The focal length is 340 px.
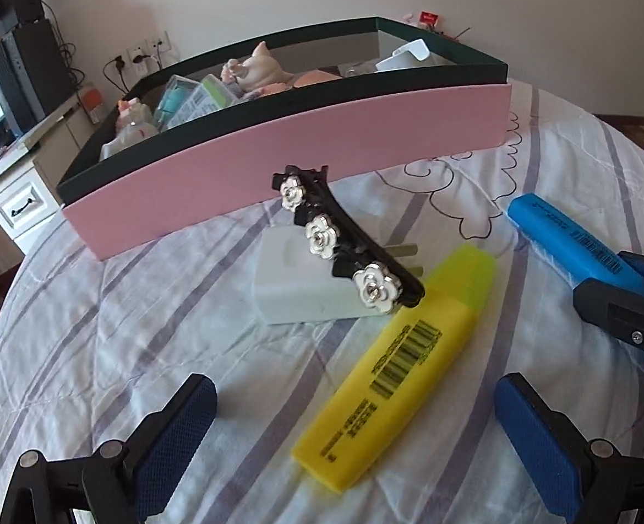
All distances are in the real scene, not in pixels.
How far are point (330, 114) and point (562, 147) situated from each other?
162 millimetres

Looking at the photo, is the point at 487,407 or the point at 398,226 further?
the point at 398,226

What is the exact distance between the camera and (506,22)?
3.652 feet

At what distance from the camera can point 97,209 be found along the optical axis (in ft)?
0.53

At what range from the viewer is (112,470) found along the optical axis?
56mm

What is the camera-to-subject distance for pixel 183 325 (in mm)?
137

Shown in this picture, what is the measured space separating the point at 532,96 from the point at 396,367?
29.3 centimetres

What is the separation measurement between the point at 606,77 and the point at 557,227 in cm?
233.6

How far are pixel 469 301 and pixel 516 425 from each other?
0.05 metres

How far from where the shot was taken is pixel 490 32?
1151mm

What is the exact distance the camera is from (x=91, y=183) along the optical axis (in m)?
0.15

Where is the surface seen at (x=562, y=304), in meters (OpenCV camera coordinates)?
(0.097, 0.017, 0.112)

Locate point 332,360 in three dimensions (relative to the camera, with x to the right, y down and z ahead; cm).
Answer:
(0.4, 3.5, 11.7)

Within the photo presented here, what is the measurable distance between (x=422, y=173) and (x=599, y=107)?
7.716 ft

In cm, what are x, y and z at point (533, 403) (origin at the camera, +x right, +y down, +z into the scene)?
(6.0, 4.0, 7.7)

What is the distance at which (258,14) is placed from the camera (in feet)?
3.29

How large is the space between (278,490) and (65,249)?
0.734 ft

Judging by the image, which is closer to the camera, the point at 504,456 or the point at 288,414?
the point at 504,456

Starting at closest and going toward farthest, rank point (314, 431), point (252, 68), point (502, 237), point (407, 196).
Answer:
point (314, 431), point (502, 237), point (407, 196), point (252, 68)

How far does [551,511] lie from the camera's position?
0.173 feet

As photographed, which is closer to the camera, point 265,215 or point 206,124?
point 206,124

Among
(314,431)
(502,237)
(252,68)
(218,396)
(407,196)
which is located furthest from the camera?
(252,68)

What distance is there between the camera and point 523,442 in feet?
0.24
